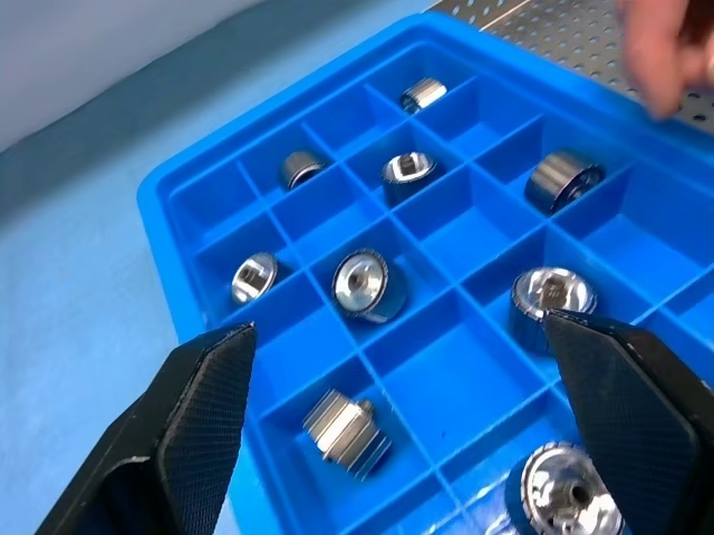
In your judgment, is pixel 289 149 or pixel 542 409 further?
pixel 289 149

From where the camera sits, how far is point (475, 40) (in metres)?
0.27

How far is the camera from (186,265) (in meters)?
0.23

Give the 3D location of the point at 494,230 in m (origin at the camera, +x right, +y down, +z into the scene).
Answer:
(0.077, -0.023, 0.248)

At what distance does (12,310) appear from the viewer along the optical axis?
338mm

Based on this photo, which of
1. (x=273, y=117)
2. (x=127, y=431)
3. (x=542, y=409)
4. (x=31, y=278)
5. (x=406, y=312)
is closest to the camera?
(x=127, y=431)

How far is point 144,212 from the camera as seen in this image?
260mm

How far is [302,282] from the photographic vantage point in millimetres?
232

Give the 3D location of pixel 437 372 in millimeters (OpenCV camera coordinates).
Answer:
(39, 49, 213)

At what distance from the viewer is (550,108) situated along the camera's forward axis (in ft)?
0.78

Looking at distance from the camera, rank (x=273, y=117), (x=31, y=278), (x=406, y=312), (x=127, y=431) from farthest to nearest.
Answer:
(x=31, y=278), (x=273, y=117), (x=406, y=312), (x=127, y=431)

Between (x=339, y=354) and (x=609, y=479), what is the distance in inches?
6.33

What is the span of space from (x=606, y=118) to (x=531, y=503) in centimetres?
17.6

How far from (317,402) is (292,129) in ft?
0.60

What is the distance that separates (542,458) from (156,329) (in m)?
0.24

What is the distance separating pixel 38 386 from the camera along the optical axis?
0.949 ft

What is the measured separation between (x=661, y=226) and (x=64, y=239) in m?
0.43

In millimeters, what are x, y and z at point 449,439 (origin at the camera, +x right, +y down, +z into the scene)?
(40, 74, 194)

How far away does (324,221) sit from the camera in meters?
0.28

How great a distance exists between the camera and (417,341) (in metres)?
0.21

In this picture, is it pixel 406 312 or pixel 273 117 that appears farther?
pixel 273 117

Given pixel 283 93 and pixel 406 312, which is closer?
pixel 406 312

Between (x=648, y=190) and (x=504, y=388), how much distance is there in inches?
4.65
